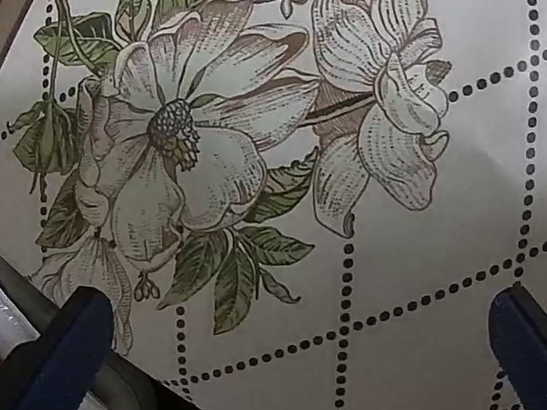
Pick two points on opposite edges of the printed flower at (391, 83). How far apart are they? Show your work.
Physical span ≈ 3.5 cm
Opposite edges: (325, 84), (438, 83)
Apparent span = √((438 − 325)² + (84 − 83)²) = 113 px
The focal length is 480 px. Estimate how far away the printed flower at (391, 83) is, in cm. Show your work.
Distance from the camera = focal length × physical span / apparent span = 480 × 3.5 / 113 = 14.9 cm
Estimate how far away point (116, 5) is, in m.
0.159
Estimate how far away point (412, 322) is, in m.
0.151
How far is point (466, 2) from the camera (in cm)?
14.1
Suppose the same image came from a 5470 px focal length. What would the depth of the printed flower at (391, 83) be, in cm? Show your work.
Distance from the camera = focal length × physical span / apparent span = 5470 × 3.5 / 113 = 169.4 cm
